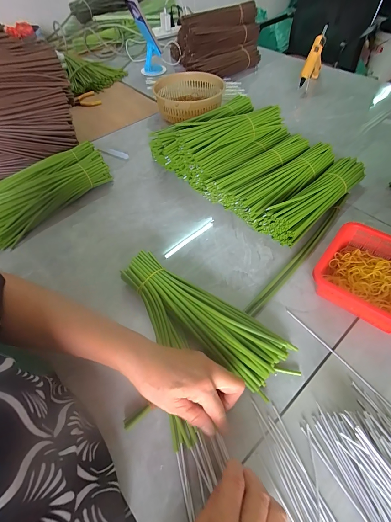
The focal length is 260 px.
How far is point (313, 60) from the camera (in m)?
0.841
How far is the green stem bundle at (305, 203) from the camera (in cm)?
51.9
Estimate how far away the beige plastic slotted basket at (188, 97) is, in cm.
79.4
